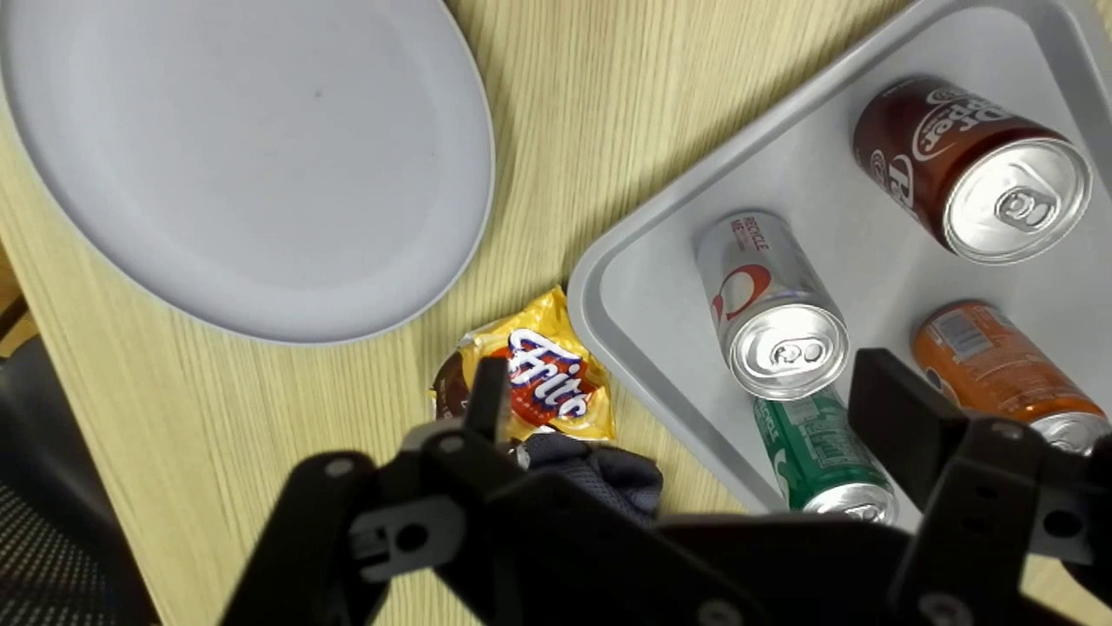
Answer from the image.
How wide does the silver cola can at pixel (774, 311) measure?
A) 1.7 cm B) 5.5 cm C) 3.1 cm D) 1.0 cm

B

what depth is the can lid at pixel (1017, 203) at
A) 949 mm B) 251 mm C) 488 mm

B

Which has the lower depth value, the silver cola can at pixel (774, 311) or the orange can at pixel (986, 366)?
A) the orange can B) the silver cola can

B

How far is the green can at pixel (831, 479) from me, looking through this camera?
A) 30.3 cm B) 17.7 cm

A

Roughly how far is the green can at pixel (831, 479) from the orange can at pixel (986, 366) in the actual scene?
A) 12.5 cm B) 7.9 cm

A

